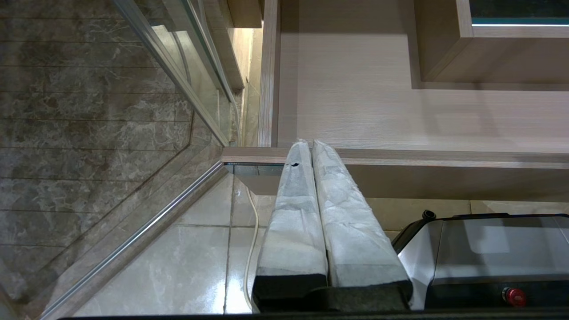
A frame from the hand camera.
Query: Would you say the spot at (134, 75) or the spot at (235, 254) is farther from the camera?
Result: The spot at (134, 75) lies farther out.
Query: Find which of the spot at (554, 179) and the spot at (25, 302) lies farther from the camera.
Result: The spot at (25, 302), by depth.
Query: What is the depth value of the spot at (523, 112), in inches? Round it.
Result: Close to 19 inches.
